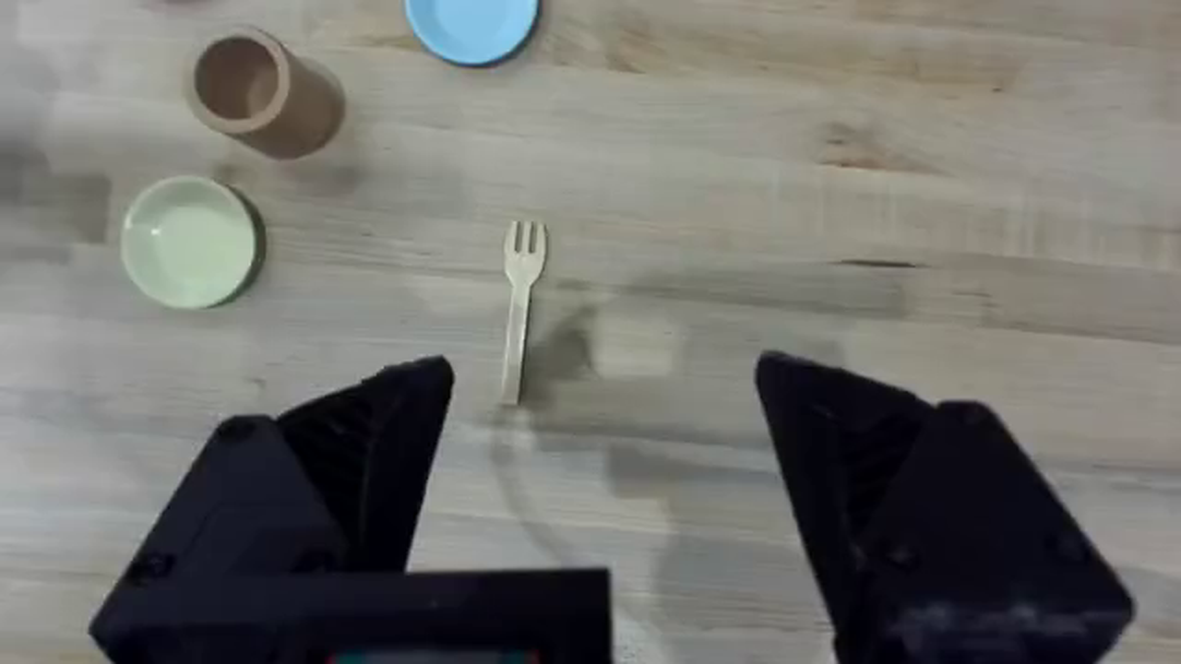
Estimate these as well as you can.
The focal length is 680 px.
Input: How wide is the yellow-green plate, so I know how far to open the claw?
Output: 8.1 centimeters
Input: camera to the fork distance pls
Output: 41.1 centimeters
